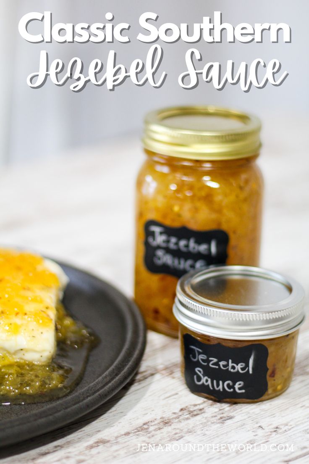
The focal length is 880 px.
Camera distance of the gold jar lid at (202,133)? Tell me briefly.
Answer: Somewhere near 525 mm.
At what distance from the camera does the silver jar lid at (239,303) appear? Tell me briefly.
Answer: Close to 487 mm.
How far off is the chalkboard label at (225,370) from the gold jar lid at (202,133)? Tell me briefly.
Answer: Estimated: 141 mm.
Please estimate how far the large mason jar at (194,203) lies from the silver jar lid at (239,303). Tell me briefly.
Answer: Around 76 mm, point to point.
